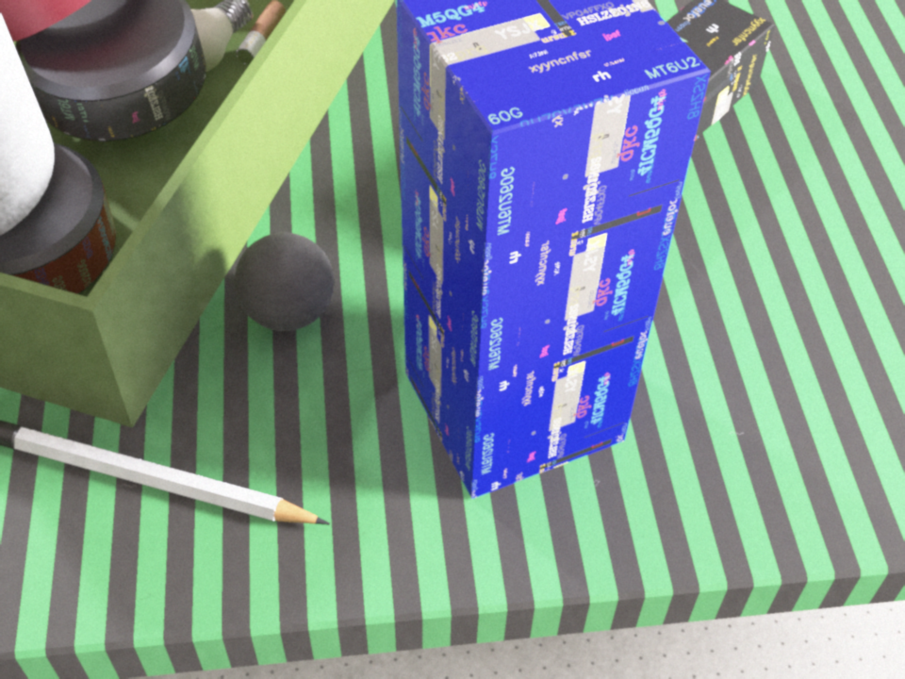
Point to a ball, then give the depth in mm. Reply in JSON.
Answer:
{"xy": [284, 281], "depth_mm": 495}

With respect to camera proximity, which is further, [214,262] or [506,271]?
[214,262]

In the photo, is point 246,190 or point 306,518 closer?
point 306,518

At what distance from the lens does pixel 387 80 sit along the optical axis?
0.635m

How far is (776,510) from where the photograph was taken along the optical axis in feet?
1.554

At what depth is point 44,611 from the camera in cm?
44.2

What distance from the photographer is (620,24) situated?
355mm

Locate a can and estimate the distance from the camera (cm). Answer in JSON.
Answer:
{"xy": [115, 68], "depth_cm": 54.6}

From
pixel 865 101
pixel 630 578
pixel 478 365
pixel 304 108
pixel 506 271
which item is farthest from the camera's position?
pixel 865 101

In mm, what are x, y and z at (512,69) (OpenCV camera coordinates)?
(17, -77, 341)

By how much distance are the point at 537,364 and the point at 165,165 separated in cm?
25.7

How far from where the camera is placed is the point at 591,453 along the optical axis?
0.488 metres

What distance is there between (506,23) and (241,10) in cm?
31.6

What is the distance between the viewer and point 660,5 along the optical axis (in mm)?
680

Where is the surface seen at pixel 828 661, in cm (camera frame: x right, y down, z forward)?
(33.9, 29.1, 107.7)

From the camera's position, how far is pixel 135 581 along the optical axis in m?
0.450

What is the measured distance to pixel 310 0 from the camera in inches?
21.97

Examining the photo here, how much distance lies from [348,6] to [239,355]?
20.3 centimetres

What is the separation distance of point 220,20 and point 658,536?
35.1cm
